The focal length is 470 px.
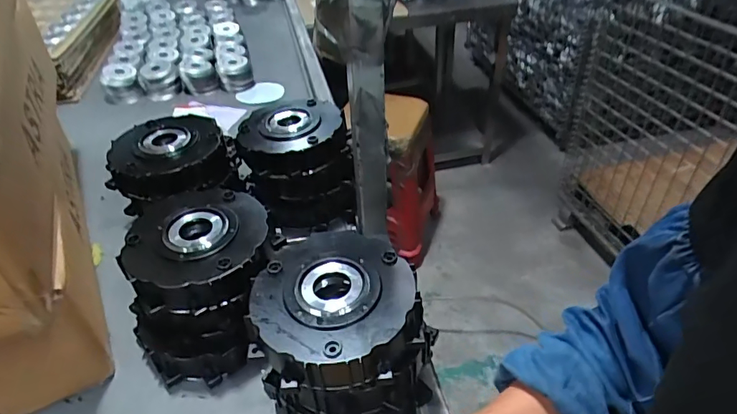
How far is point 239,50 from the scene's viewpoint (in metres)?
1.191

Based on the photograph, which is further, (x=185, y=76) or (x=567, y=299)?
(x=567, y=299)

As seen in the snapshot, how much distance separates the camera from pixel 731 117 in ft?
5.677

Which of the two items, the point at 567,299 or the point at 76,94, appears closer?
the point at 76,94

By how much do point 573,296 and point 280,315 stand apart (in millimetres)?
1415

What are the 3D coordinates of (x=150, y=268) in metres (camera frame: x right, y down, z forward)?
(-0.241, 0.069, 0.522)

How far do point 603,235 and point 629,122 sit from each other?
424mm

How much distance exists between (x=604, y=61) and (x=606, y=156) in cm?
38.9

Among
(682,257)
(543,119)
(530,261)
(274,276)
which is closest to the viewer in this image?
(682,257)

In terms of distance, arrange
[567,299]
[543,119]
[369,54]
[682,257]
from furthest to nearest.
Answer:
[543,119], [567,299], [369,54], [682,257]

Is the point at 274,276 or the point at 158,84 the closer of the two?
the point at 274,276

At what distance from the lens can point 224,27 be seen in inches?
49.11

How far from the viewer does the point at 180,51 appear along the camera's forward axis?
3.901 ft

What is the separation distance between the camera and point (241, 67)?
1.136 meters

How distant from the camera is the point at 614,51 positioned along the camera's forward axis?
1.587m

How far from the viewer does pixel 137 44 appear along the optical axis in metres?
1.229

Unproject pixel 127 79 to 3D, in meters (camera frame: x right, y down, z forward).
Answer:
(-0.565, -0.298, 1.102)

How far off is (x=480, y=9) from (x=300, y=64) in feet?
5.196

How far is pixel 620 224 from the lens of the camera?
161.0cm

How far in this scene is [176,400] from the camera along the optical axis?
557 millimetres

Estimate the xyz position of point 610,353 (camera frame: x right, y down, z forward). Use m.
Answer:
(0.176, 0.107, 0.342)

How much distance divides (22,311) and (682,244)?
1.714ft

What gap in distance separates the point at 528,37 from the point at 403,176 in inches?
56.69
